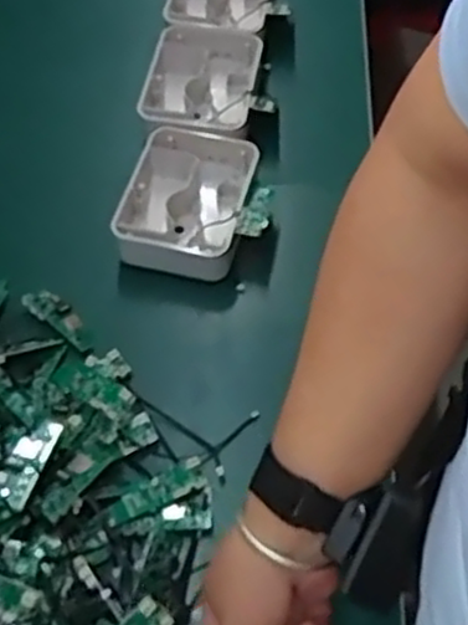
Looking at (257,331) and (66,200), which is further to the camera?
(66,200)

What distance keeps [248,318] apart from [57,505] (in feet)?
0.716

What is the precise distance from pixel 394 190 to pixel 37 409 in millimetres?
336

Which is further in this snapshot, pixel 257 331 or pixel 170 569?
pixel 257 331

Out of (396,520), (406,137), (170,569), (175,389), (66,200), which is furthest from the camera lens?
(66,200)

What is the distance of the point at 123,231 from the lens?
68.6 centimetres

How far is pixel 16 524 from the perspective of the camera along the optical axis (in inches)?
22.46

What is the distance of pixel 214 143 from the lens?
0.756m

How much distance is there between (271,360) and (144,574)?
0.204m

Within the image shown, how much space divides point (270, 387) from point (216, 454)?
0.089 metres

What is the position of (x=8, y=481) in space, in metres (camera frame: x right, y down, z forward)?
(-0.145, 0.108, 0.568)

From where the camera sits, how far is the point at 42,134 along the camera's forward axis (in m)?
1.051

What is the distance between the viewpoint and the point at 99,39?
107.5 cm

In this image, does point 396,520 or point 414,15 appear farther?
point 414,15

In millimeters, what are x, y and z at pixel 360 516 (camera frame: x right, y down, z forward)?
(66, 105, 440)

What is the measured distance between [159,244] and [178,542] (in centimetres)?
23.5

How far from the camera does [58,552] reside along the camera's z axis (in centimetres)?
57.1

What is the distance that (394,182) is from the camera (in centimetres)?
39.9

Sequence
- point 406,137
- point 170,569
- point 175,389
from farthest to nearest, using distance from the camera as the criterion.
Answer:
1. point 175,389
2. point 170,569
3. point 406,137

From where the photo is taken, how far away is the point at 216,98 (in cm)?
78.5

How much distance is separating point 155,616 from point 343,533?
0.146 m

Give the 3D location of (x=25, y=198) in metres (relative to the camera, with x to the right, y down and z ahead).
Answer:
(-0.252, -0.140, 1.049)

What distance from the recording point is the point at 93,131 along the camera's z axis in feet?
3.608
